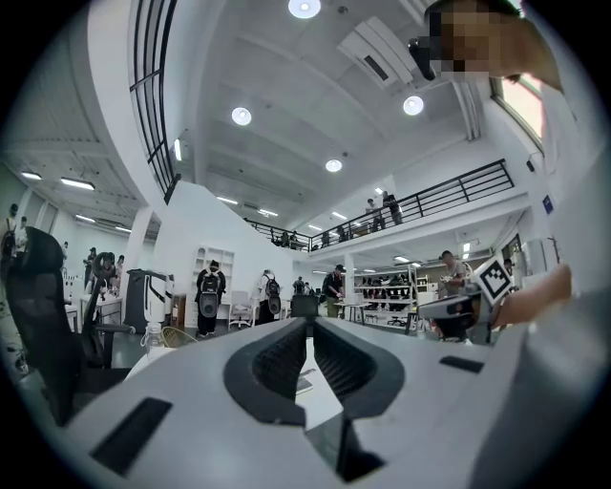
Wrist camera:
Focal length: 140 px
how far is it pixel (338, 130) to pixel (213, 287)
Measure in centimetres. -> 581.1 cm
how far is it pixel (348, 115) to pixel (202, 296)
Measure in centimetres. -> 621.4 cm
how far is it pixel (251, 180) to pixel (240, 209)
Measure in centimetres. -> 258.8 cm
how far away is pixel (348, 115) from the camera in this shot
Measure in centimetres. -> 349.5 cm
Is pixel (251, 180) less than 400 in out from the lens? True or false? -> true
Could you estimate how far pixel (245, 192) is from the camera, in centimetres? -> 736.3 cm
